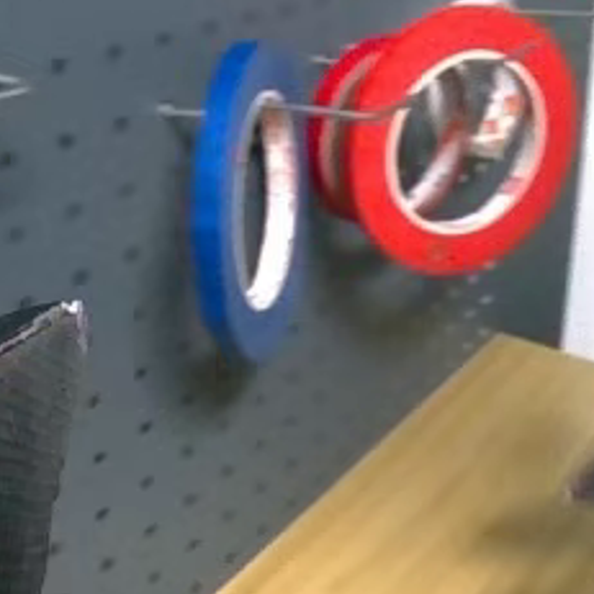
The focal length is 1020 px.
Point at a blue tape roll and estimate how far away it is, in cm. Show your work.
Position in the image: (245, 297)
Opposite edges: (248, 42), (248, 358)
Apparent size = 358 − 42 = 316 px
True size ≈ 11.1 cm
Distance from the camera = focal length × true size ÷ apparent size = 1020 × 11.1 ÷ 316 = 35.8 cm
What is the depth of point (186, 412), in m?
0.406
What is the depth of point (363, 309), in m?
0.513
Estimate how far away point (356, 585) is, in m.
0.478
